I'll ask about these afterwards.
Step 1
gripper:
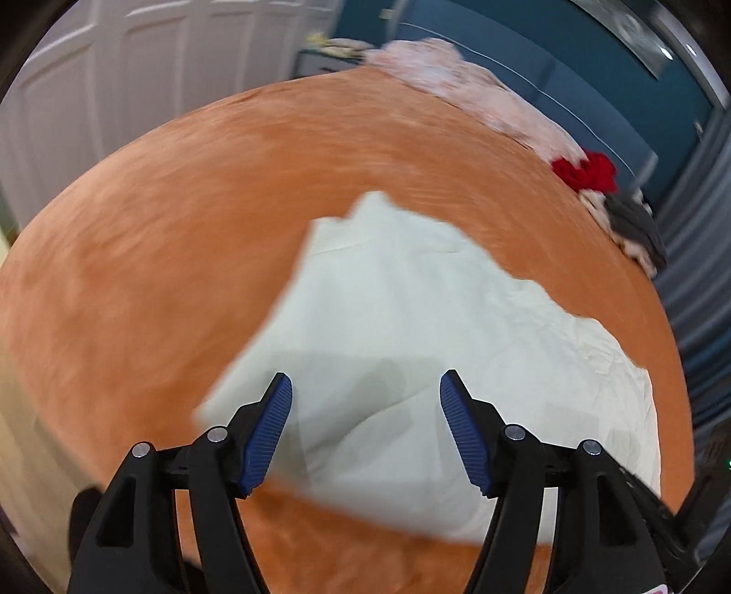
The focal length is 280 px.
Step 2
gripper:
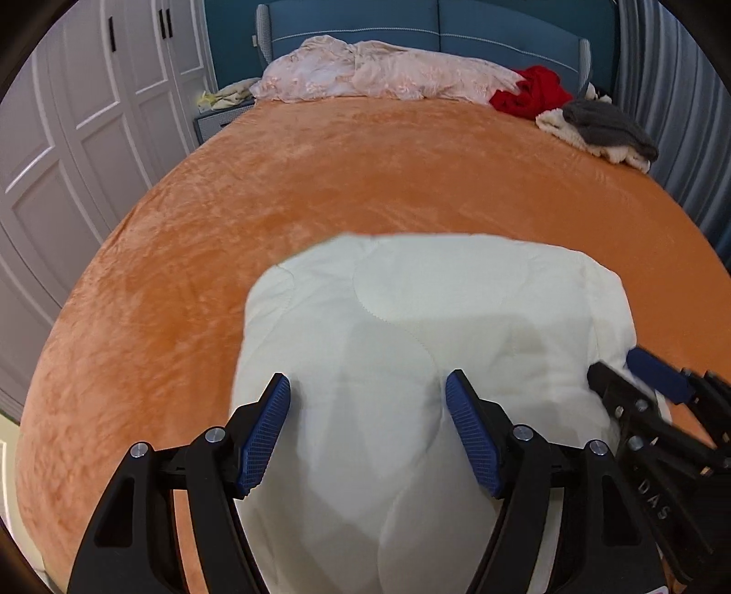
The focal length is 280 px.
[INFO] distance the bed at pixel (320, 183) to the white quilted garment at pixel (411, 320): 34.3 centimeters
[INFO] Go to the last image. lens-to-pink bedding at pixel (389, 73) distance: 82.0 centimeters
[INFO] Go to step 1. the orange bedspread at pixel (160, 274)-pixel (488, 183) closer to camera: the orange bedspread at pixel (160, 274)
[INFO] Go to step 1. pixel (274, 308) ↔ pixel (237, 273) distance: 4.7 centimeters
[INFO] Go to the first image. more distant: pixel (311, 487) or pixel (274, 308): pixel (274, 308)
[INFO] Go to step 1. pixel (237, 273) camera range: 21.9 centimeters
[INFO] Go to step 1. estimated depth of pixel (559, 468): 5.8 centimeters
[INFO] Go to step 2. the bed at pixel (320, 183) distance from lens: 40.1 centimeters
